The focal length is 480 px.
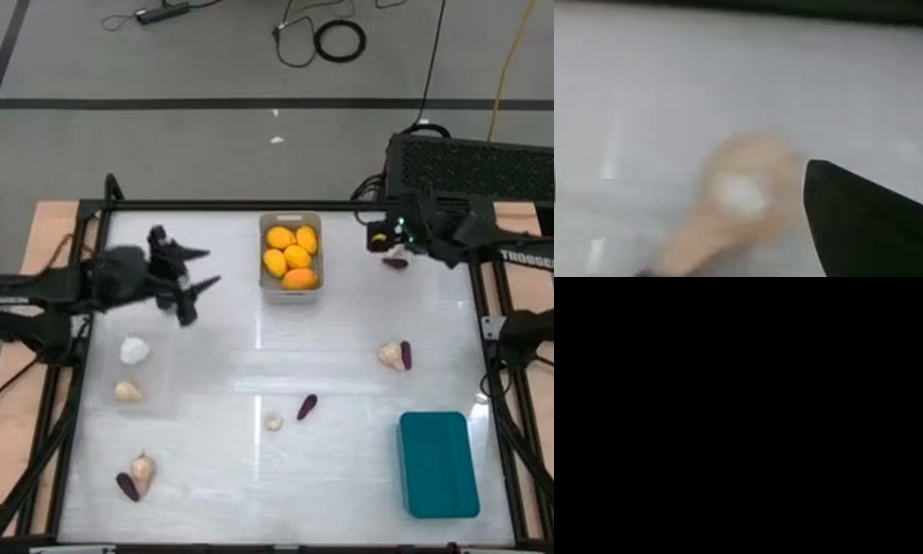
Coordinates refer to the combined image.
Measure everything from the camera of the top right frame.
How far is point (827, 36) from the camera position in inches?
9.43

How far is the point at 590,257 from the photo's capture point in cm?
20.4

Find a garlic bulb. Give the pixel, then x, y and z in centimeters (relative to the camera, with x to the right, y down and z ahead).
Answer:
(740, 194), at (0.0, 2.0, 18.0)

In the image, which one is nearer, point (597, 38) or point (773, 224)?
point (773, 224)

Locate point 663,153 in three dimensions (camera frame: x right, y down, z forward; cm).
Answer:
(-3.5, 0.7, 21.8)

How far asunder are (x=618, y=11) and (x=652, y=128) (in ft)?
0.218

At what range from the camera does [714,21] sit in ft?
0.780

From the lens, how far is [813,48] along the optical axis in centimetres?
23.7

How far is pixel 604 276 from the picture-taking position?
203 millimetres

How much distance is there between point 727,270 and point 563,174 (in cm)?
8.4

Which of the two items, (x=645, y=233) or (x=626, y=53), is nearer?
(x=645, y=233)

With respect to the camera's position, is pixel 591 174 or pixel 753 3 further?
pixel 753 3

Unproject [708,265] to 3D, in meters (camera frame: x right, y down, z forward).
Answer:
(-0.014, 0.053, 0.207)

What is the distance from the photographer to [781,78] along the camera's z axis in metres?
0.232

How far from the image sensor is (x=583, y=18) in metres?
0.234

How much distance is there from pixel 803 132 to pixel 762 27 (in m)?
0.056

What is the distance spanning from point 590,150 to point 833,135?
0.111 m

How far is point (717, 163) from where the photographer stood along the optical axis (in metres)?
0.197
